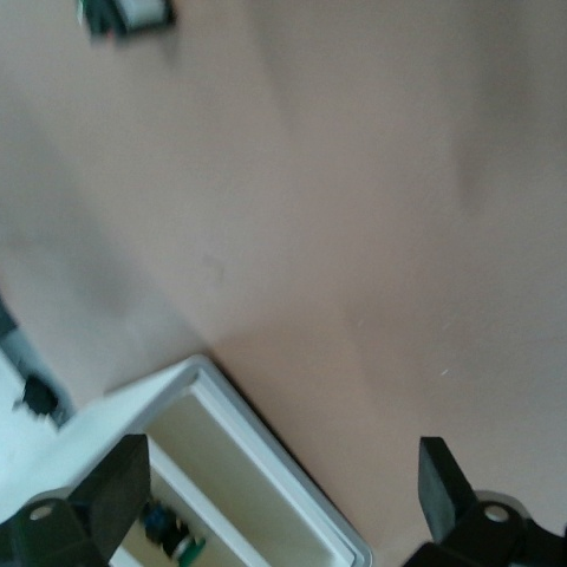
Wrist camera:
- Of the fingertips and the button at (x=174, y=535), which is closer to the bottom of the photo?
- The button at (x=174, y=535) is closer to the bottom edge than the fingertips.
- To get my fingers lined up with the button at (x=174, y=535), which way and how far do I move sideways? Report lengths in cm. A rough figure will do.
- From here, 13 cm left.
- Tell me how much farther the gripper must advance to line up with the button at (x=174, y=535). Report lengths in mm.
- Looks like 271 mm.
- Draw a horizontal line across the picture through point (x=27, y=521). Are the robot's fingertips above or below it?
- In the picture, the robot's fingertips are above point (x=27, y=521).
